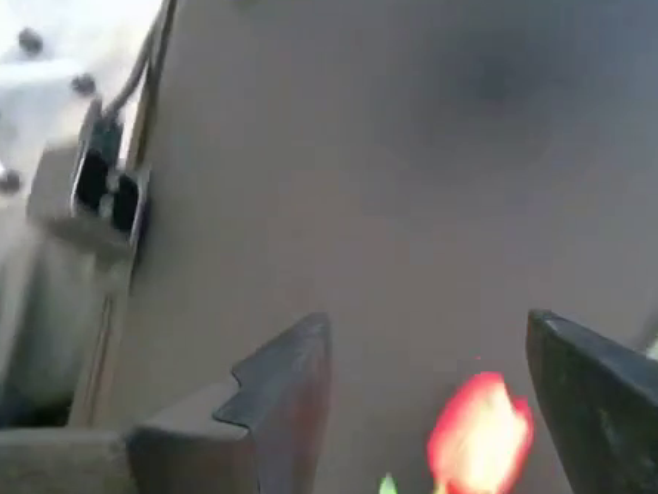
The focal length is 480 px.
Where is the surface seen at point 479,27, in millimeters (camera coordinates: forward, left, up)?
(313, -102, 148)

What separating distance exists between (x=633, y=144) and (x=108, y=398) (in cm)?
31.1

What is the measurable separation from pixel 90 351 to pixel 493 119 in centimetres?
25.9

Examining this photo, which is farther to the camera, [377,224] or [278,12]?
[278,12]

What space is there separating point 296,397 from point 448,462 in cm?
12.8

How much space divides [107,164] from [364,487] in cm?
21.3

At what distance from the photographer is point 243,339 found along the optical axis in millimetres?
255

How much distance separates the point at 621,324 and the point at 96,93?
1.889m

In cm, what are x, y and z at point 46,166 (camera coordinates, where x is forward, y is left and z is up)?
(26.6, 14.2, 4.1)

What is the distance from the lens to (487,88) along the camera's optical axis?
0.947ft

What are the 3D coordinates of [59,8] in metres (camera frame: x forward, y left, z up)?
(2.065, 1.056, 0.948)

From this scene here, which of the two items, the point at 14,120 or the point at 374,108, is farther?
the point at 14,120

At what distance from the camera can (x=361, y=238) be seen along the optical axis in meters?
0.263

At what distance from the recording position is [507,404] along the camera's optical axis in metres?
0.183

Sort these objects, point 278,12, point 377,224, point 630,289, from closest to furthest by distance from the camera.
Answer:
point 630,289, point 377,224, point 278,12

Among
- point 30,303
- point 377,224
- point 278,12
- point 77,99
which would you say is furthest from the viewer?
point 77,99

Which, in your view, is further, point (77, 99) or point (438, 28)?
point (77, 99)

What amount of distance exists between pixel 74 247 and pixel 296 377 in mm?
239

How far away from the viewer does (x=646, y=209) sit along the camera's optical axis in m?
0.229

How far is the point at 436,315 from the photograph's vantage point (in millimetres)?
233

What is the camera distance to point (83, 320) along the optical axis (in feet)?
0.936

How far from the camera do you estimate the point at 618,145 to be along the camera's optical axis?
249mm

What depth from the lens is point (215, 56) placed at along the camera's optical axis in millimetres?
363
